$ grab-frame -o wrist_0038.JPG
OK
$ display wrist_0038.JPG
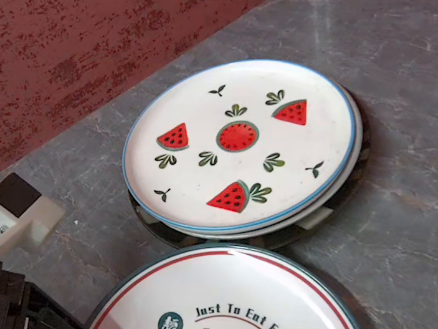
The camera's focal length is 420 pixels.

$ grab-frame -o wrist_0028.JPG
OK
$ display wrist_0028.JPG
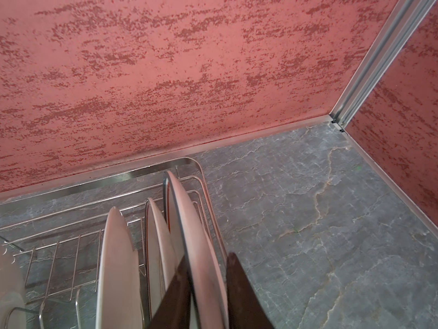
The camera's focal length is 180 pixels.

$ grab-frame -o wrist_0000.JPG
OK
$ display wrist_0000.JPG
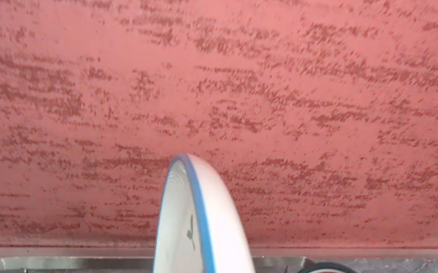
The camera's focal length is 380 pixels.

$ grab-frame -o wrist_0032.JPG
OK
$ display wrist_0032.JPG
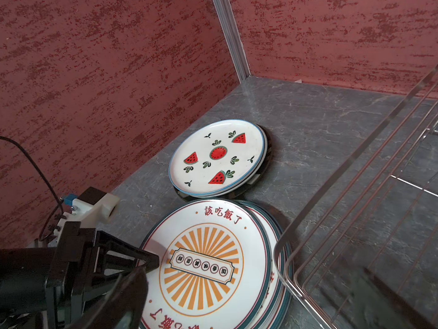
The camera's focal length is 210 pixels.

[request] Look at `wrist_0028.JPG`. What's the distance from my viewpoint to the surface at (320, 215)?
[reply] The distance between the lens and the surface at (320, 215) is 31.5 cm.
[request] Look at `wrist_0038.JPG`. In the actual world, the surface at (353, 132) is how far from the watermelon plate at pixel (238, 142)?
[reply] The watermelon plate at pixel (238, 142) lies at a distance from the surface at (353, 132) of about 10.1 cm.
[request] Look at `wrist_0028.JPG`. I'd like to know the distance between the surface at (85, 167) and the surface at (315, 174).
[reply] Between the surface at (85, 167) and the surface at (315, 174), the distance is 44.8 cm.
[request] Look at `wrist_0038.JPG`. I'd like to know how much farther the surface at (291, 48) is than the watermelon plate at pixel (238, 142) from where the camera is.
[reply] The difference in camera distance, the surface at (291, 48) minus the watermelon plate at pixel (238, 142), is 13.7 cm.
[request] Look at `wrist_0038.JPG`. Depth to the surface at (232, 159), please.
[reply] The z-distance from the camera to the surface at (232, 159) is 38.2 cm.
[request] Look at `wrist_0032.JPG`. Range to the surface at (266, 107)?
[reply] The surface at (266, 107) appears at a camera distance of 55.1 cm.
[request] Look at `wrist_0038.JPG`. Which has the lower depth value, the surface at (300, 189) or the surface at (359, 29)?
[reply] For the surface at (300, 189) versus the surface at (359, 29), closer to the camera is the surface at (300, 189).
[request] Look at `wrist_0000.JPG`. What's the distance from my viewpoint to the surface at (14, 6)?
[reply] The estimated depth of the surface at (14, 6) from the camera is 33.4 cm.
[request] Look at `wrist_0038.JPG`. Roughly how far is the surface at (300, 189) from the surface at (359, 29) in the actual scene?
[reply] Taking depth into account, the surface at (300, 189) and the surface at (359, 29) are 26.4 cm apart.
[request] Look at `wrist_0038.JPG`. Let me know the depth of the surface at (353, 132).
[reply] Looking through the camera, the surface at (353, 132) is about 35.6 cm away.
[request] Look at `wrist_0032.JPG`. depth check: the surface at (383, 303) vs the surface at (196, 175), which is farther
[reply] Of the surface at (383, 303) and the surface at (196, 175), the one farther from the camera is the surface at (196, 175).
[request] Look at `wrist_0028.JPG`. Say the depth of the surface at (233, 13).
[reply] Along the camera's viewing axis, the surface at (233, 13) is 23.6 cm out.
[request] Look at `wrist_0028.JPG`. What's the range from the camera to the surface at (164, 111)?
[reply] The depth of the surface at (164, 111) is 31.4 cm.
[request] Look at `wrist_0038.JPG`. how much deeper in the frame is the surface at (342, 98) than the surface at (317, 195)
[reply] Along the viewing axis, the surface at (342, 98) lies beyond the surface at (317, 195) by 6.7 cm.
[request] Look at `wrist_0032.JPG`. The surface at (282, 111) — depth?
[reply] In camera coordinates, the surface at (282, 111) has a depth of 51.1 cm.
